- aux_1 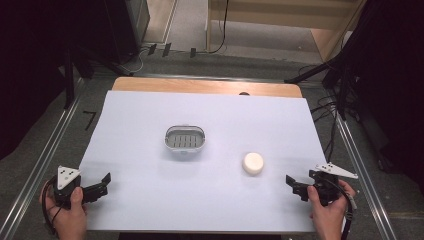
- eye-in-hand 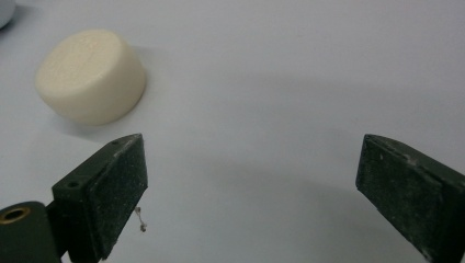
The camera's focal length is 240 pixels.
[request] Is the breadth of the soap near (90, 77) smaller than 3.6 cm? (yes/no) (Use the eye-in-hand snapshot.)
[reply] no
